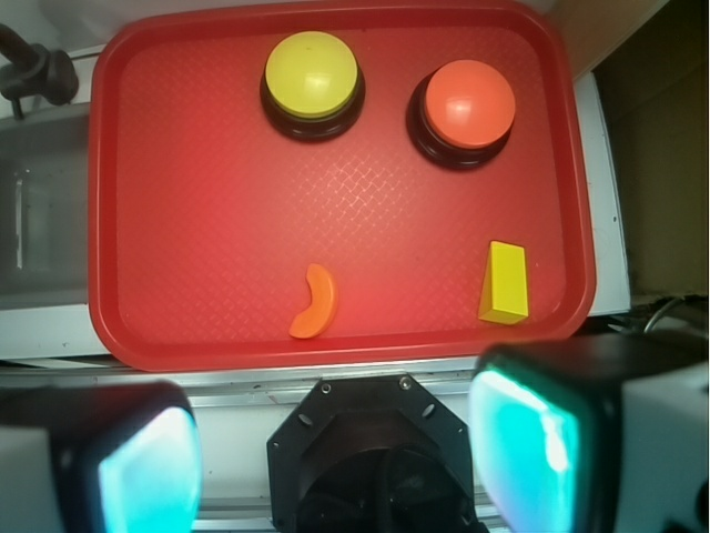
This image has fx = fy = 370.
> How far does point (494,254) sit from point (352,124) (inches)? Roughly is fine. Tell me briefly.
Best guess: 6 in.
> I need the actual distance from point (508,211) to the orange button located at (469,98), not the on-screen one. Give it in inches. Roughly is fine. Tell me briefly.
Straight line: 4 in.
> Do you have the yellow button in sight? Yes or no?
yes
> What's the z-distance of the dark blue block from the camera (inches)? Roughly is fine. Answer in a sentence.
I don't see the dark blue block anywhere in the frame.
